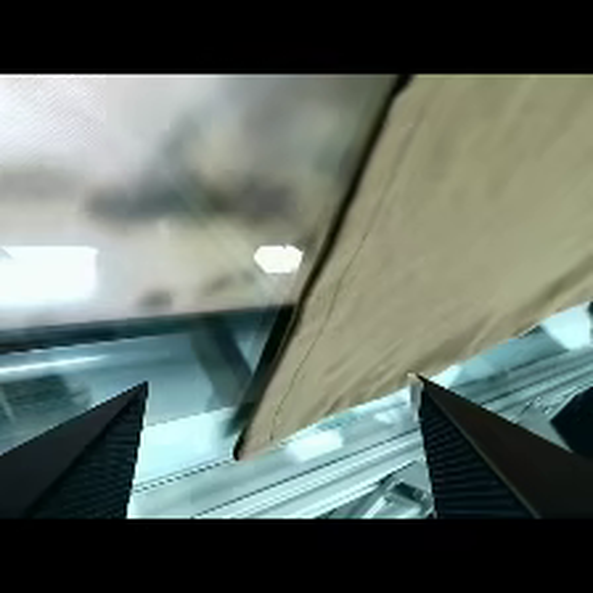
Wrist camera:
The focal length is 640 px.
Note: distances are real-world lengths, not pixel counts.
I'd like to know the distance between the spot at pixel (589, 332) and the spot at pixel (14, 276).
55.0 cm
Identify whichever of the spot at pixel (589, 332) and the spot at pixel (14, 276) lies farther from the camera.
the spot at pixel (589, 332)
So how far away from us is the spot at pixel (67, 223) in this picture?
14.3 cm
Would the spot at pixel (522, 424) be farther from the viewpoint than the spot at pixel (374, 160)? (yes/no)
yes
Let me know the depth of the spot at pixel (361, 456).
40.7 cm
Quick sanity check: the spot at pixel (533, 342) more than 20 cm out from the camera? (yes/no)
yes
